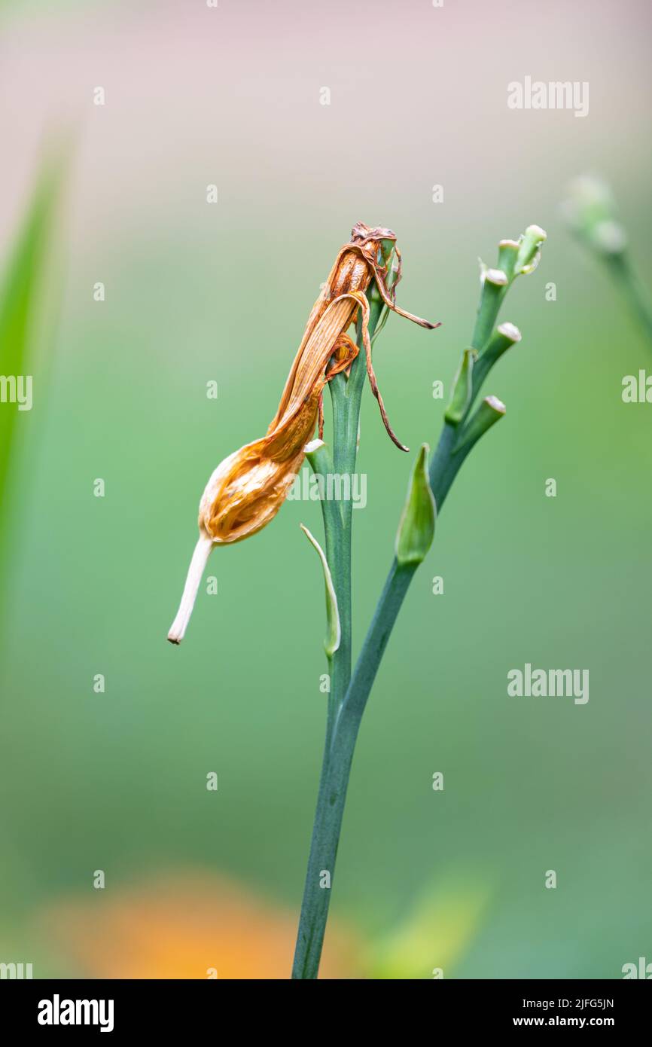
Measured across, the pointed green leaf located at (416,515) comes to 0.004 m.
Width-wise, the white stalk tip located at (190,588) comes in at 0.002 m.
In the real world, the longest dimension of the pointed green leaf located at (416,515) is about 0.016 m.
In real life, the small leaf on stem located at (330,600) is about 0.019 m long.
